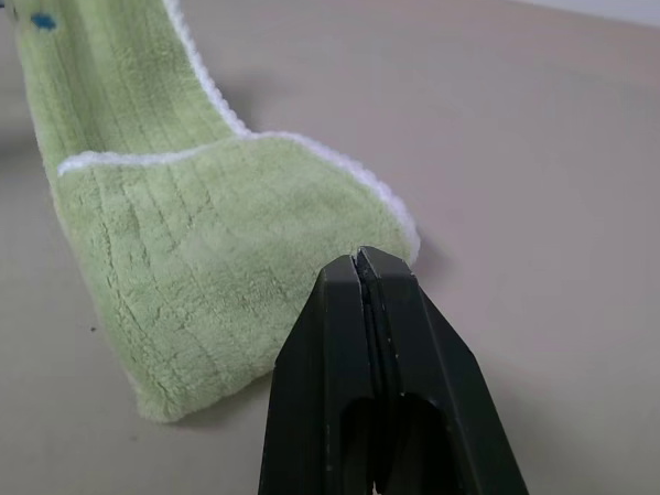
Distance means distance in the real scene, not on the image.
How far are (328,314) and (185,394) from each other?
7.6 cm

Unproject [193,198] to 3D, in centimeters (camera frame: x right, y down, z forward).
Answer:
(-5.4, -1.9, 17.0)

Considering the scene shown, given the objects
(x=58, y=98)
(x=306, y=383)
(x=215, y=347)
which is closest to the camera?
(x=306, y=383)

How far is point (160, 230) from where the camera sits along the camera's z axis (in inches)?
6.19

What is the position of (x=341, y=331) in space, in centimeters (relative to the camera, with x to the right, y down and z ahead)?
(0.2, 1.3, 6.6)

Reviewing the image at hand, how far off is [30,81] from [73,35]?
0.124ft

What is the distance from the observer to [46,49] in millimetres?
227

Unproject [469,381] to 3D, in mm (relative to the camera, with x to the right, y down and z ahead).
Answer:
(20, 19, 62)

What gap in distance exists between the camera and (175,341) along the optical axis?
0.128 metres

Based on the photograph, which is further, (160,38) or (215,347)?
(160,38)

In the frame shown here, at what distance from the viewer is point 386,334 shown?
0.218 feet

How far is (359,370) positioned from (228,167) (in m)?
0.141

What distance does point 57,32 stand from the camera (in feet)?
0.761

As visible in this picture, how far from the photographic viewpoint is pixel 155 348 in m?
0.128

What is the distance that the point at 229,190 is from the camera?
17.2 centimetres

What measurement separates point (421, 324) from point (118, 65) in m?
0.261

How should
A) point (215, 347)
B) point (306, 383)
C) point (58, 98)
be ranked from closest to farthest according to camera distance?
point (306, 383), point (215, 347), point (58, 98)

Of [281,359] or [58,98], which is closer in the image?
[281,359]

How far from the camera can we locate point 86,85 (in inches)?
9.42

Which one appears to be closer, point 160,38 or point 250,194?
point 250,194

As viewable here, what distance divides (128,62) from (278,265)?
0.199 metres

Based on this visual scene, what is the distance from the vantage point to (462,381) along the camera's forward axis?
62 millimetres

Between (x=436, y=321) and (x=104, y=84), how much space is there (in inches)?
10.02
